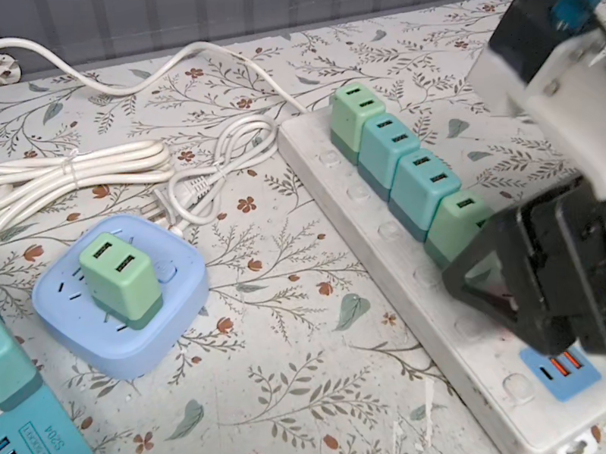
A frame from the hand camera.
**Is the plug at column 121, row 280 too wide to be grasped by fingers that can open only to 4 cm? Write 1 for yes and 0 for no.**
1

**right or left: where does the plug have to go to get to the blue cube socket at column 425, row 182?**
right

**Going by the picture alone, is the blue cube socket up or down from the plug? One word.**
up

